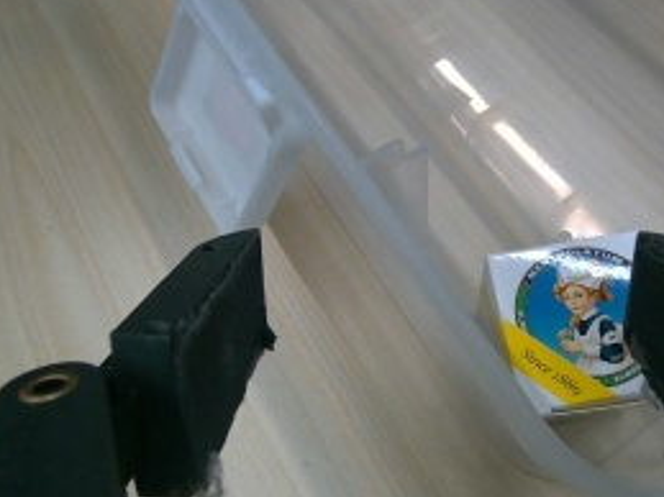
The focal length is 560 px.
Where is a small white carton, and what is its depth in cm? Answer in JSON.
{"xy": [567, 324], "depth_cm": 14.4}
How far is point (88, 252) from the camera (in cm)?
23.6
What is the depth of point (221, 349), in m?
0.079
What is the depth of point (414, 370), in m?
0.208
